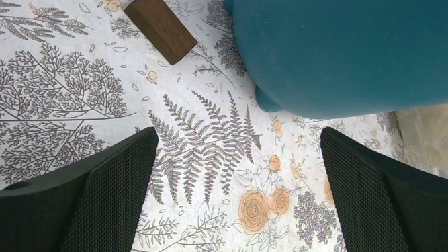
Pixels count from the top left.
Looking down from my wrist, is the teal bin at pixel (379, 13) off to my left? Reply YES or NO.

NO

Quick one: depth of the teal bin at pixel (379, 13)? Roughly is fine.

0.19 m

